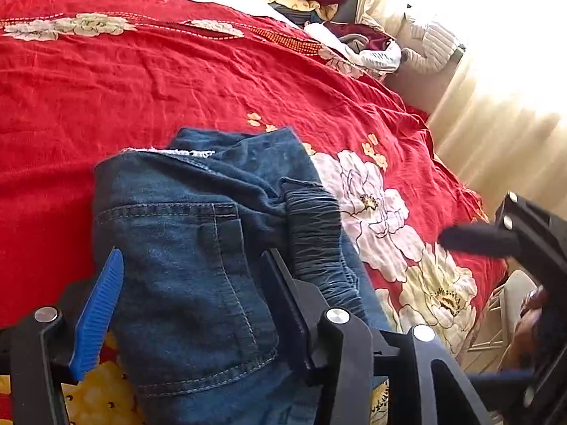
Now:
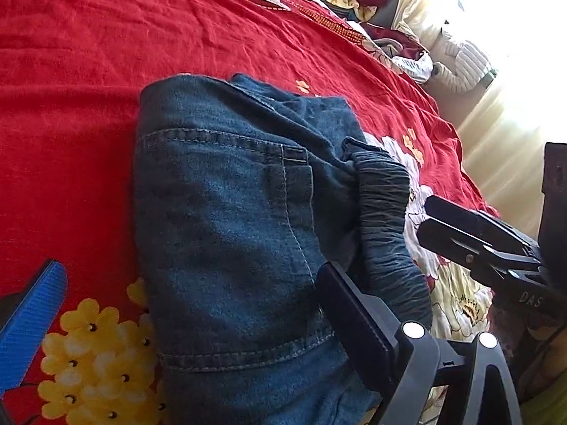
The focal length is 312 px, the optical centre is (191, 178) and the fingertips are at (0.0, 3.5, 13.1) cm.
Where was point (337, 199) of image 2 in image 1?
[270, 242]
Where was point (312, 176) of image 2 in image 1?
[241, 228]
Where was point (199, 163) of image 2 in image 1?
[140, 235]
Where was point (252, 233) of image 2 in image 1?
[190, 286]
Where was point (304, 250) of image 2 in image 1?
[238, 293]
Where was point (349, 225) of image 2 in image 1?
[283, 263]
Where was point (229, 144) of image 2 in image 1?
[165, 214]
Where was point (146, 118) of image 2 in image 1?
[97, 199]
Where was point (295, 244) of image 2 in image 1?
[229, 289]
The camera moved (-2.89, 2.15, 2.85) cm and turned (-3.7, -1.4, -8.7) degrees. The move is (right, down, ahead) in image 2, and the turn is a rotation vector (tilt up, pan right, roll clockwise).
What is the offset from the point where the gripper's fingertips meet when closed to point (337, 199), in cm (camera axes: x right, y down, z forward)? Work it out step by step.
Match in image 1: (270, 242)
Lens distortion: too large to triangulate
Depth ≈ 14.0 cm
Right of the camera ≈ 7.1 cm
Down from the camera ≈ 1.0 cm
Offset = (right, down, depth) - fingertips = (7.1, 1.0, 14.0) - (0.0, 3.5, 13.1) = (7.1, -2.5, 0.9) cm
Would the fingertips close on that exact spot? no
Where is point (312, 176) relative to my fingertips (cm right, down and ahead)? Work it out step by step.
Match in image 1: (241, 228)
Lens distortion: too large to triangulate
Depth ≈ 13.8 cm
Right of the camera ≈ 5.6 cm
Down from the camera ≈ -0.1 cm
Offset = (right, down, depth) - fingertips = (5.6, -0.1, 13.8) - (0.0, 3.5, 13.1) = (5.6, -3.6, 0.7) cm
Would the fingertips close on that exact spot? no
